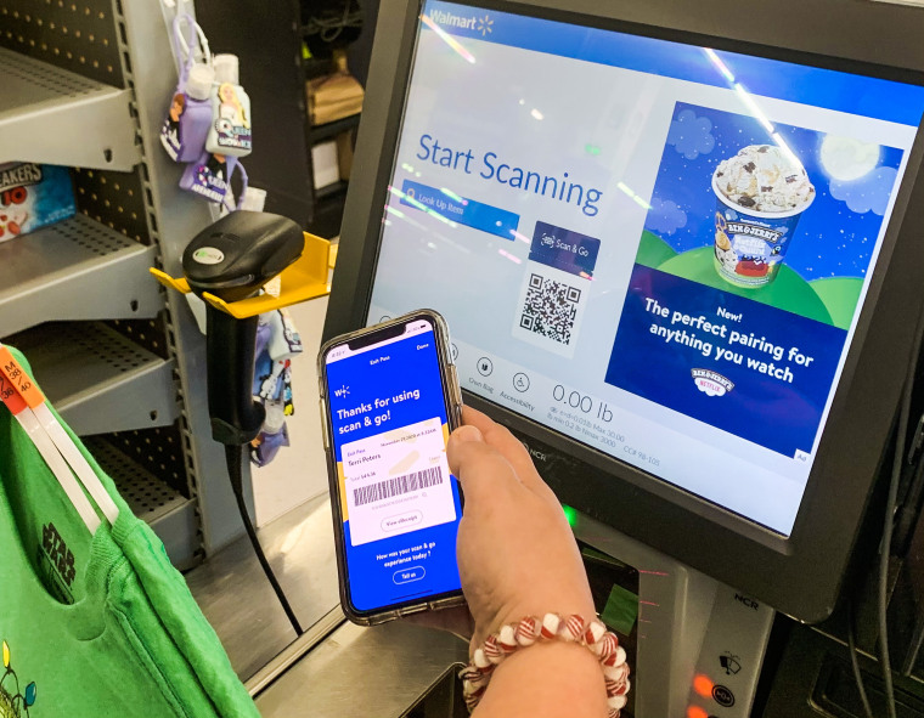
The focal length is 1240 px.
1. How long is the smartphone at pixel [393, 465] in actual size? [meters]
0.143 meters
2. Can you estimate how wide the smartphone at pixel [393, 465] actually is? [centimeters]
5.8 centimeters
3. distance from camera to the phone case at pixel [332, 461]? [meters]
0.613 meters
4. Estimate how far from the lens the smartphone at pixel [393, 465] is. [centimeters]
60.0 centimeters
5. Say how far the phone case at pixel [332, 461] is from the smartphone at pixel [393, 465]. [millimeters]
34 millimeters
